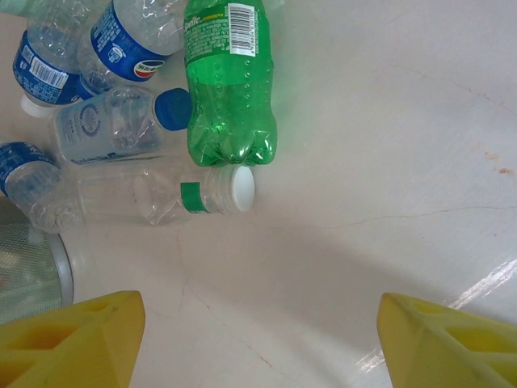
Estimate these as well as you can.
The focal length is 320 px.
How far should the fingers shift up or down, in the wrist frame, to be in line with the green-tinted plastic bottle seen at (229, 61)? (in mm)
Up 58 mm
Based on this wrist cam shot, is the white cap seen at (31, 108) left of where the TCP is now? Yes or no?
Yes
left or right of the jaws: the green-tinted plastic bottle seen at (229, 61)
Left
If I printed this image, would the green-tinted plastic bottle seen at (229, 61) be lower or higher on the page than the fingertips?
Higher
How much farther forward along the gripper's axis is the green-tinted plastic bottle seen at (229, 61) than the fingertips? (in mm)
142 mm
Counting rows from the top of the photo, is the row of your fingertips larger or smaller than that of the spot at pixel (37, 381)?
Smaller
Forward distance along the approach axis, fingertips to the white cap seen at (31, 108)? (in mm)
277 mm
